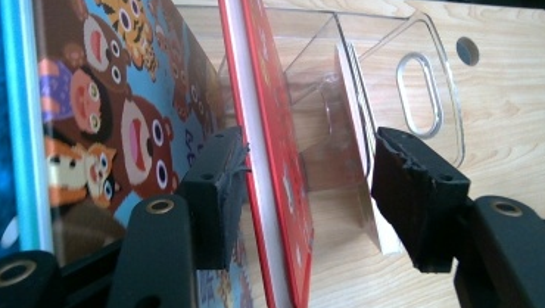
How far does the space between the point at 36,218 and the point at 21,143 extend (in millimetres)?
18

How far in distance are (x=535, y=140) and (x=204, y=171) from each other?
2.065 ft

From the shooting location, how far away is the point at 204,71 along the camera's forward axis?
26.2 cm

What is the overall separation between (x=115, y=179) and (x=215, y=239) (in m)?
0.045

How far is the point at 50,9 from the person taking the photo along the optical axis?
84 millimetres

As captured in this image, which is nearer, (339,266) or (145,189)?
(145,189)

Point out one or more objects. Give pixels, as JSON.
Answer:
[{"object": "clear plastic holder", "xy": [422, 65]}]

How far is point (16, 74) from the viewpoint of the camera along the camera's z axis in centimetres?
7.5

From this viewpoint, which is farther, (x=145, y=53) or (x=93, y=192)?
(x=145, y=53)

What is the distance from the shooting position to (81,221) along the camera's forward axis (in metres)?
0.073

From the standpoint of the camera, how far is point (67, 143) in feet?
0.270

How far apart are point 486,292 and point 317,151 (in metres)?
0.275

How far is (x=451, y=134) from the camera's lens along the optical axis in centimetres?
26.6

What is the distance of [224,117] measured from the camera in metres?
0.320

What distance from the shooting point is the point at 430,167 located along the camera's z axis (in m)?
0.080

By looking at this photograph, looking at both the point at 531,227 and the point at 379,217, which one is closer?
the point at 531,227

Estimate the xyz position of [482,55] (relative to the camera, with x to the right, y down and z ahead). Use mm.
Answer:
(345, -162, 510)

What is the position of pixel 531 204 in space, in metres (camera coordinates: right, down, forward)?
(0.400, 0.078, 0.485)
